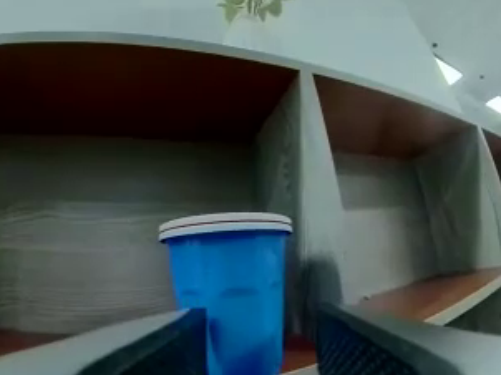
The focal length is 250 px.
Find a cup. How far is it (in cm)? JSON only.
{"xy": [226, 299], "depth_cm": 10.2}
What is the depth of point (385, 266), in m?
0.315
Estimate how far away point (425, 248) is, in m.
0.351
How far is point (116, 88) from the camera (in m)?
0.183
